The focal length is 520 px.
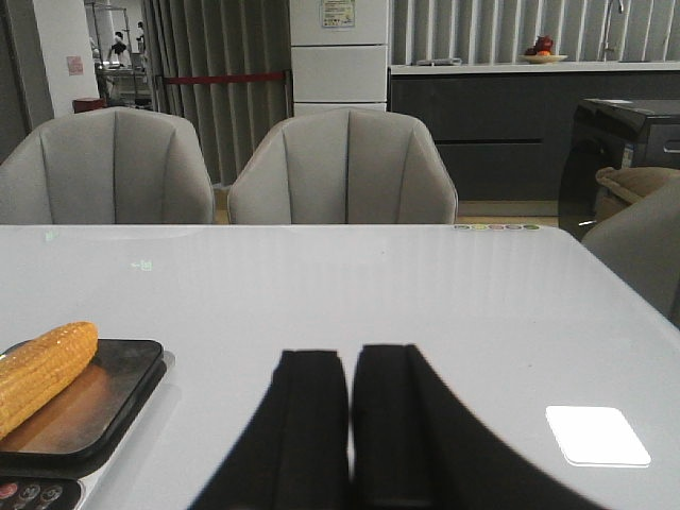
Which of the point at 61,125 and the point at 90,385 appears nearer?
the point at 90,385

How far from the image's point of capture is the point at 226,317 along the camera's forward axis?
1.909 ft

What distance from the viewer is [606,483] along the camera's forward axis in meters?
0.351

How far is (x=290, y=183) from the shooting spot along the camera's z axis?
45.30 inches

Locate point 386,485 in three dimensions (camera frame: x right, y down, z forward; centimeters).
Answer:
(0.7, 3.5, 7.6)

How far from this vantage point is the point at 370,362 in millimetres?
111

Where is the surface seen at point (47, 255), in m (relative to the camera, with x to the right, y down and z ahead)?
(-0.427, 0.019, 0.778)

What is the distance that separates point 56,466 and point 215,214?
78.9 centimetres

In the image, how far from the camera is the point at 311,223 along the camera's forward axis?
116.2 centimetres

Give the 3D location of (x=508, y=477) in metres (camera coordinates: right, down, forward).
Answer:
(0.023, 0.031, 0.070)

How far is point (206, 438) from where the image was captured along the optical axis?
1.298ft

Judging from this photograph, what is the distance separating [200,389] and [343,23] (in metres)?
2.844

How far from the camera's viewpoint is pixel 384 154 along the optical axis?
1125 mm

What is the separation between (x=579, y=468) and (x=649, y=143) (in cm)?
147.2

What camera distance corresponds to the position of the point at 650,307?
584 millimetres

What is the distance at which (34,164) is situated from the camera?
1.129 metres

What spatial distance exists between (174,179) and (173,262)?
429 mm

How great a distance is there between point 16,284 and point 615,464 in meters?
0.693

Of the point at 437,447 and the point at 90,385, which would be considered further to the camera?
the point at 90,385

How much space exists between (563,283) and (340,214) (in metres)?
0.599

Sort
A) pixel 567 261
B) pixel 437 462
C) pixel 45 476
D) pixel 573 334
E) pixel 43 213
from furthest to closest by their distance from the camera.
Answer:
1. pixel 43 213
2. pixel 567 261
3. pixel 573 334
4. pixel 45 476
5. pixel 437 462

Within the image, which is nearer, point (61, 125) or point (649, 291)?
point (649, 291)

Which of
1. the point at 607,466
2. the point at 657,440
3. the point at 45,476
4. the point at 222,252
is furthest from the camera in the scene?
the point at 222,252
